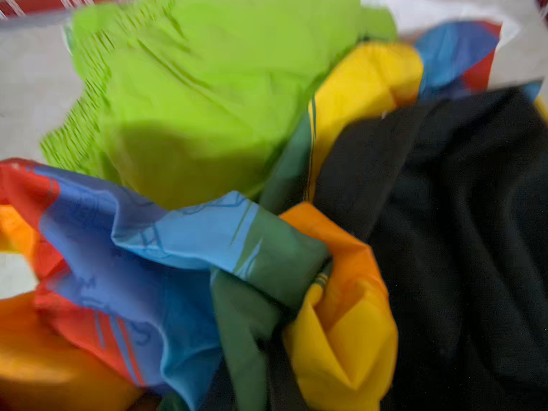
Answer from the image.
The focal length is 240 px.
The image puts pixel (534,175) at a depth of 11 centimetres.
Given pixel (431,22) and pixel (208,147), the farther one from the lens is pixel (431,22).
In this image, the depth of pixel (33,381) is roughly 8 centimetres.
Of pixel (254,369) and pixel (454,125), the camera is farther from pixel (454,125).
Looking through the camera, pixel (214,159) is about 16 centimetres away.
